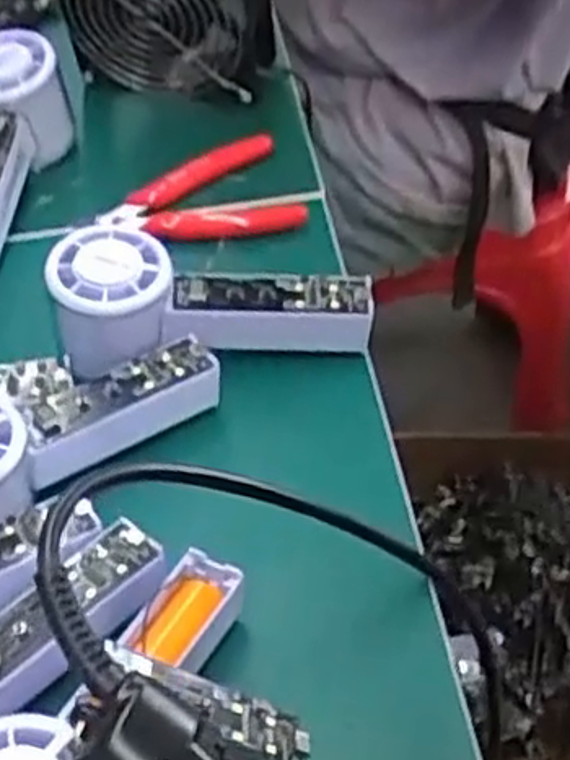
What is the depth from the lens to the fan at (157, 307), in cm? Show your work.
Edge pixels: (55, 316), (370, 285)
Real size parallel to the image plane: about 14.7 cm
Size in the image = sqrt((370 - 55)^2 + (316 - 285)^2) = 317 px
Focal length: about 1080 px
Distance = focal length * real size / size in the image = 1080 * 14.7 / 317 = 50.1 cm
